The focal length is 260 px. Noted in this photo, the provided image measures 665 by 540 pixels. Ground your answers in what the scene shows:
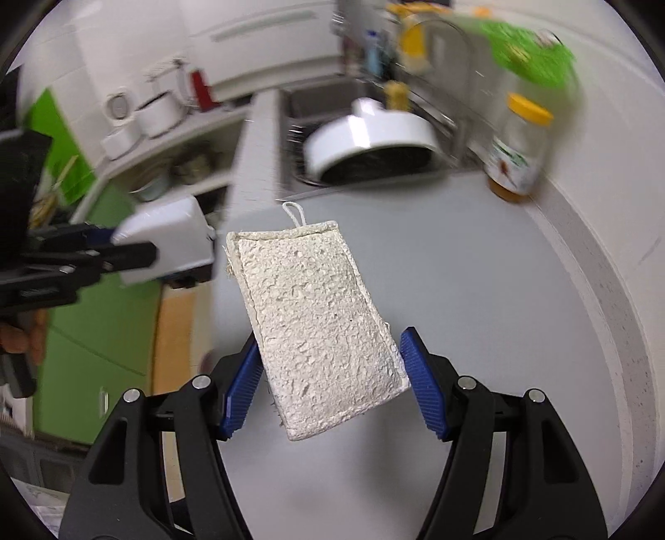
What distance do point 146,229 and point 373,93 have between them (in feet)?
3.135

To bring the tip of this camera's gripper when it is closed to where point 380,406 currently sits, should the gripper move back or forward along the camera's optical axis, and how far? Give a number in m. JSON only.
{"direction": "forward", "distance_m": 0.090}

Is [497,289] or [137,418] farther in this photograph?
[497,289]

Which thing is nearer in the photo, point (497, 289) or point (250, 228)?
point (497, 289)

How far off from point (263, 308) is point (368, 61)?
3.684 ft

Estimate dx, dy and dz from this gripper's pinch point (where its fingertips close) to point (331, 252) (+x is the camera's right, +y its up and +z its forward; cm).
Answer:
(-0.2, 4.5, 0.3)

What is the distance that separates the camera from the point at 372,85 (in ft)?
2.560

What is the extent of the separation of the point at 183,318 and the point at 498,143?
1.537 m

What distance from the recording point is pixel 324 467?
190mm

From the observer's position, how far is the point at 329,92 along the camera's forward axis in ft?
2.733

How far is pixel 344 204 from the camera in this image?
376 millimetres

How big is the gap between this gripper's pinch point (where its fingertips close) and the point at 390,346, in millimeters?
31

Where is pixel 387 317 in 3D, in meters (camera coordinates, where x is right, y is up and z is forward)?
(0.060, -0.053, 0.271)

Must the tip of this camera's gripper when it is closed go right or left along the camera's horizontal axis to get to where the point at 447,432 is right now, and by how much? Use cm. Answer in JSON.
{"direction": "right", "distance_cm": 3.2}

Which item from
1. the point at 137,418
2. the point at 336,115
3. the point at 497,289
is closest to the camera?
the point at 137,418

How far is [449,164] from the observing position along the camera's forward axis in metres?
0.415

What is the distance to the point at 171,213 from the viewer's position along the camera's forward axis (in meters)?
0.153

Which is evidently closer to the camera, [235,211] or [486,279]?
[486,279]

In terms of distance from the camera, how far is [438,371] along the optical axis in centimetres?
7.9

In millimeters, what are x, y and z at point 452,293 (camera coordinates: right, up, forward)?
(141, -28, 276)

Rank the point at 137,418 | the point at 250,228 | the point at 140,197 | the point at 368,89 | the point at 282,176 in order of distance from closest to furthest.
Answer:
1. the point at 137,418
2. the point at 250,228
3. the point at 282,176
4. the point at 368,89
5. the point at 140,197

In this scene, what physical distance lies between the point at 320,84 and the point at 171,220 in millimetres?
951

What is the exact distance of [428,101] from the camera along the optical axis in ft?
1.982

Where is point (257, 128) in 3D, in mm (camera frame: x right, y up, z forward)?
(-204, 379, 595)

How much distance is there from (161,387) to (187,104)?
153.5cm

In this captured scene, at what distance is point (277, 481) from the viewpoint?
0.183 metres

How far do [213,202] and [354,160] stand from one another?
1.259 metres
